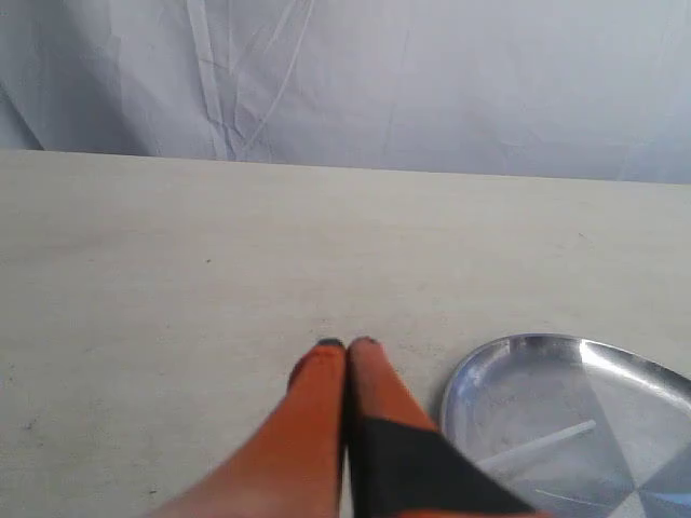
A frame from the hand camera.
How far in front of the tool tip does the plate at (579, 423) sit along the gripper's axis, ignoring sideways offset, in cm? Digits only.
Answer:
20.4
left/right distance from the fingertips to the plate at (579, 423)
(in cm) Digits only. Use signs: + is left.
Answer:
-16.3
